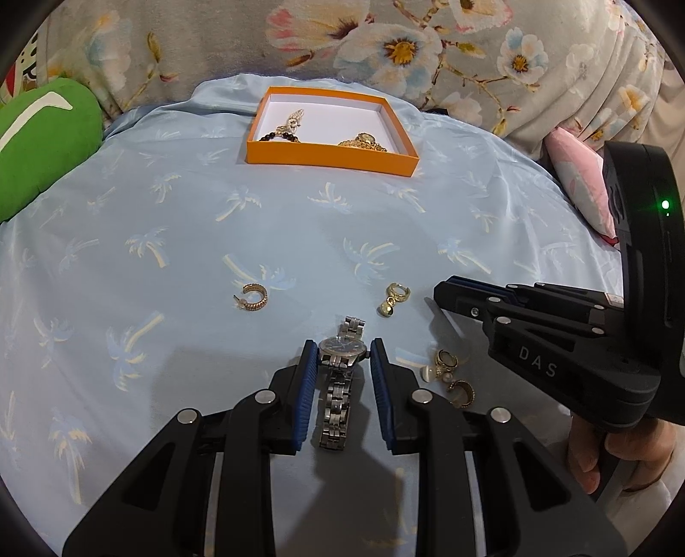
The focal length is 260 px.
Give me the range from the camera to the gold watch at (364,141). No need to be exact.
33 cm

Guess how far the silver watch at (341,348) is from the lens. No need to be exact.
12 cm

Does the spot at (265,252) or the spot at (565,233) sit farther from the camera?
The spot at (565,233)

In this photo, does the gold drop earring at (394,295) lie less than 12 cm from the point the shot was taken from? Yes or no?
No

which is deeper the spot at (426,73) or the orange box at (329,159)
The spot at (426,73)

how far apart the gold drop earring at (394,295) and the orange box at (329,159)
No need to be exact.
19 cm

